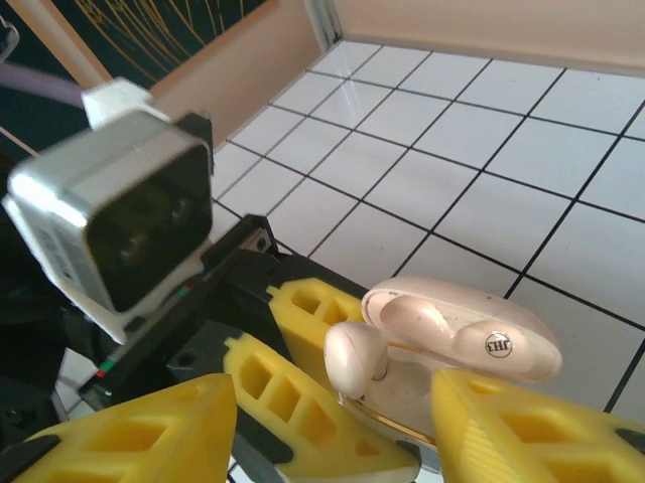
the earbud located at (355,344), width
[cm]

Width-wise, the earbud located at (355,344) comes in at 1.6 cm.

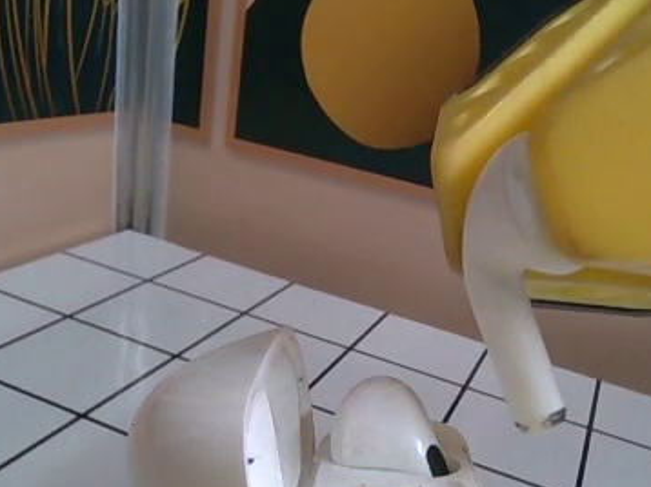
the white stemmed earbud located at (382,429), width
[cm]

Width-wise, the white stemmed earbud located at (382,429) comes in at 1.2 cm.

